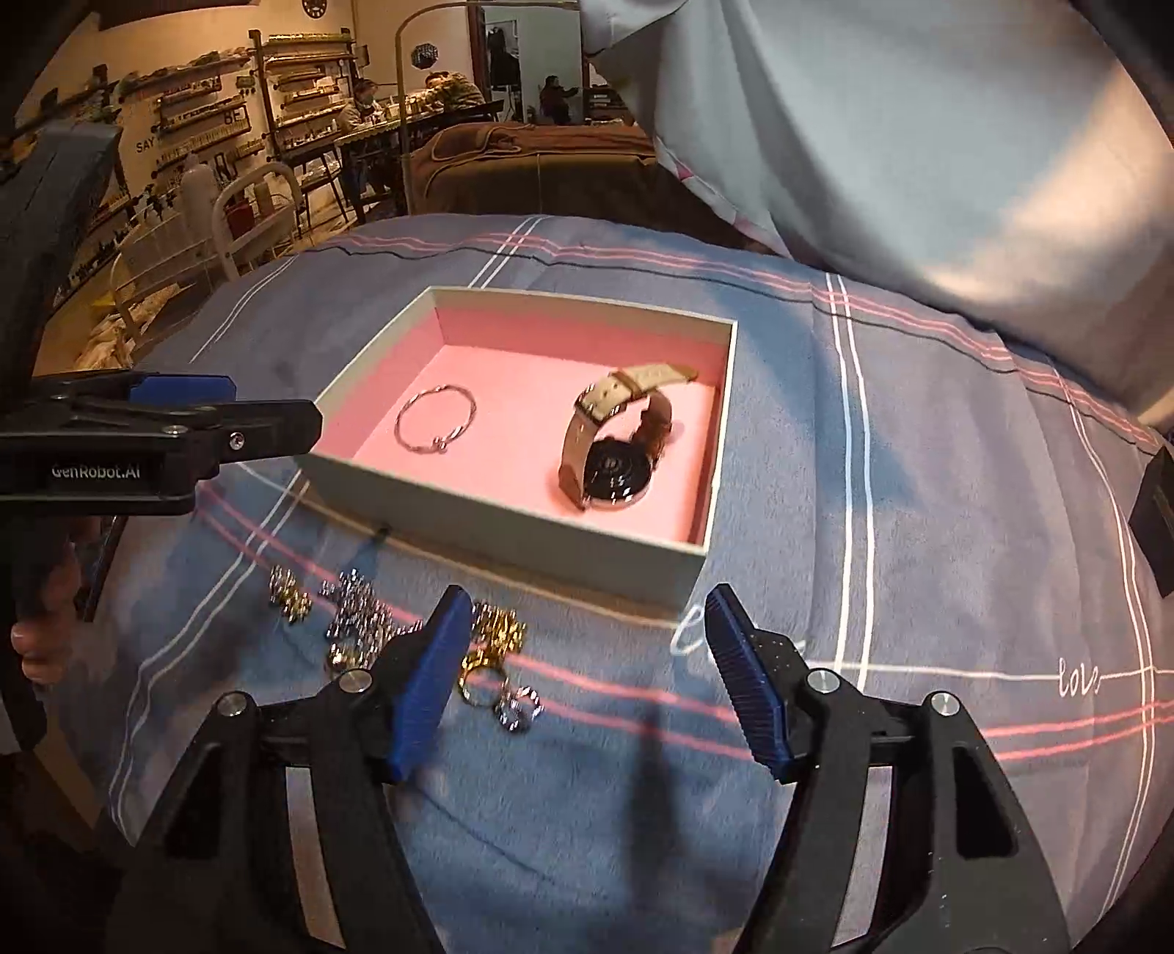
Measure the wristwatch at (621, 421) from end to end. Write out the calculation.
Real span: about 7.3 cm
Edge pixels: (582, 509), (647, 364)
Span in pixels = sqrt((647 - 582)^2 + (509 - 364)^2) = 159 px
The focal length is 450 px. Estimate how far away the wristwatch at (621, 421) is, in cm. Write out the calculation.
Distance = focal length * real span / span in pixels = 450 * 7.3 / 159 = 20.7 cm
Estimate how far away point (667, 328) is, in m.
0.246
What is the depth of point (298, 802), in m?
0.119
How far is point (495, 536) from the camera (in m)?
0.176
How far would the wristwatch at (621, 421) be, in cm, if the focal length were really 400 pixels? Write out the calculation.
Distance = focal length * real span / span in pixels = 400 * 7.3 / 159 = 18.4 cm
